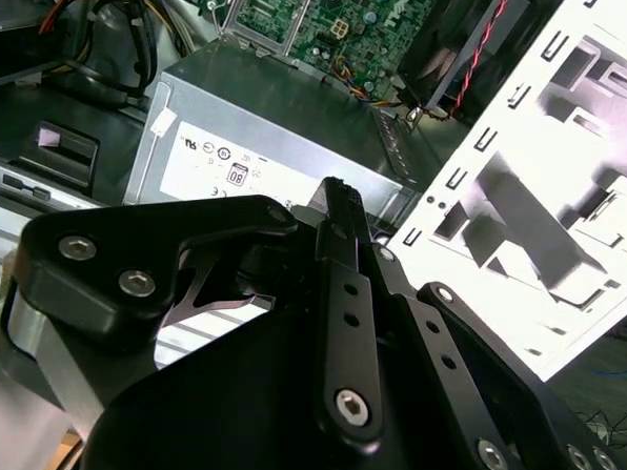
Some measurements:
**What depth would a depth sensor at the camera report for the spot at (568, 391)? Tell me briefly.**
Around 179.6 cm.

**I need to know: is the spot at (66, 347) nearer the camera than the spot at (468, 25) is? (yes/no)**
yes

**distance from the spot at (426, 92) to the spot at (66, 347)? Tell me briefly.**
I'd say 19.1 cm.

**What's the depth to the spot at (611, 75)? Tell me briefly.**
About 31.5 cm from the camera.

**depth from camera for the spot at (327, 248)
Tell me briefly.**
Its depth is about 10.9 cm.

**Which one is more in the foreground, the spot at (142, 395) or the spot at (426, 92)? Tell me briefly.**
Looks like the spot at (142, 395).

